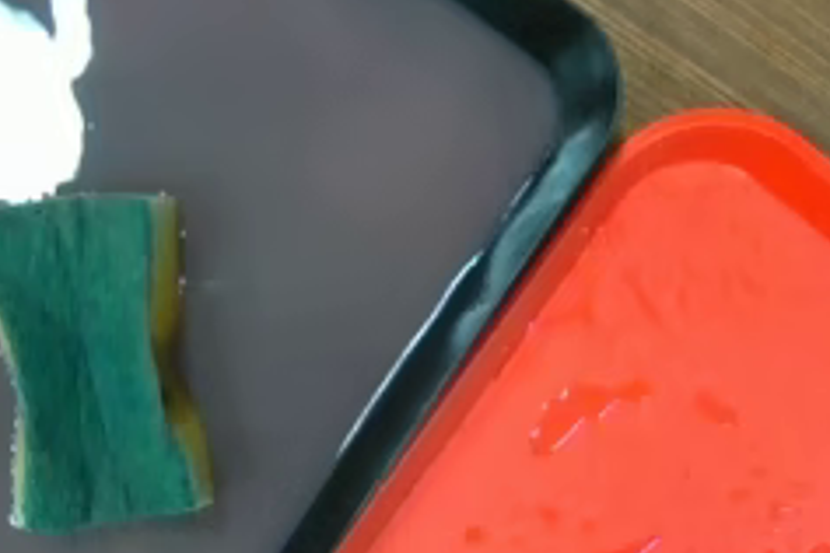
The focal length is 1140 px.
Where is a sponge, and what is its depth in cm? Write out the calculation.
Location: (78, 257)
Edge pixels: (67, 196), (112, 522)
Apparent span = sqrt((112 - 67)^2 + (522 - 196)^2) = 329 px
Real span ≈ 8.9 cm
Distance = focal length * real span / apparent span = 1140 * 8.9 / 329 = 30.8 cm
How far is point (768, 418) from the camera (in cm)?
37.4
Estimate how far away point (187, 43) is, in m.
0.326
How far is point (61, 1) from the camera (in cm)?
31.8
